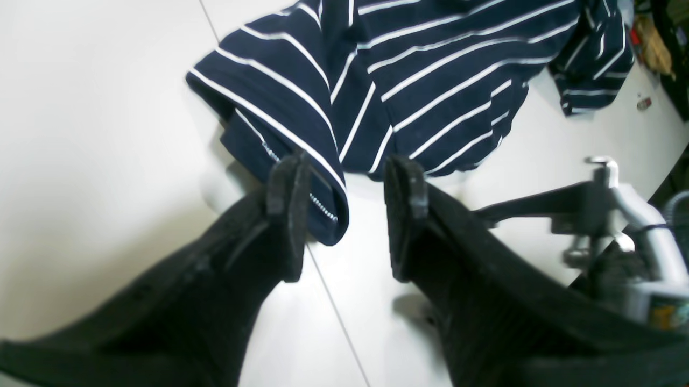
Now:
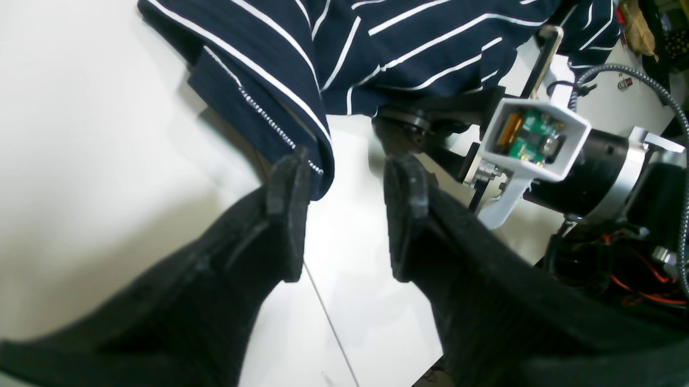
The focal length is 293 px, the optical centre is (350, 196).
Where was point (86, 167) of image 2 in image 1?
[133, 218]
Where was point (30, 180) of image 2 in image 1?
[88, 232]
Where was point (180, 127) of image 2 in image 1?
[212, 178]
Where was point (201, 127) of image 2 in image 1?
[229, 178]
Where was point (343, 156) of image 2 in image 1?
[357, 196]
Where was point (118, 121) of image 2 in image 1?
[160, 176]
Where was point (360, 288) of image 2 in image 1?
[376, 322]
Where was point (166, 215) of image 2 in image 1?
hidden
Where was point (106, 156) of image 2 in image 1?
[150, 207]
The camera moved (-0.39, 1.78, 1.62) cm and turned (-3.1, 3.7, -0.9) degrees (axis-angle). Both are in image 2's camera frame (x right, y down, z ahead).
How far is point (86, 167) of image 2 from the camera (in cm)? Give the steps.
In image 1: (133, 218)
Lens distortion: small
Corrected for the turn = (133, 218) rotated by (3.1, -3.7, 0.9) degrees = (103, 199)
Disparity in y = 199 - 167 = 32 px
Pixels from centre = 199 - 196 = 3 px
Depth = (focal length * move down - pixels from centre * move ahead) / disparity = (293 * 1.78 - 3 * 1.62) / 32 = (521.54 - 4.86) / 32 = 516.68 / 32 = 16.1 cm
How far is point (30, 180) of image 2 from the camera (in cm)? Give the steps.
In image 1: (88, 232)
Lens distortion: too large to triangulate
Depth by eye ≈ 14.6 cm
